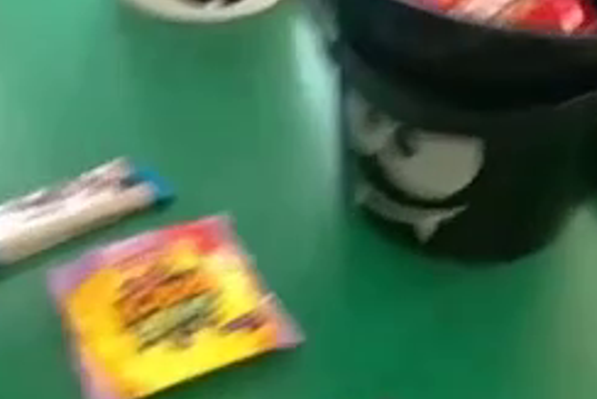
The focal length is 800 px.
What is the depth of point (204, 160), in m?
0.375
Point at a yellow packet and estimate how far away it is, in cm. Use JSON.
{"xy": [170, 307], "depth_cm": 29.7}
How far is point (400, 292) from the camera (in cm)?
32.5
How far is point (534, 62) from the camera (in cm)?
25.5
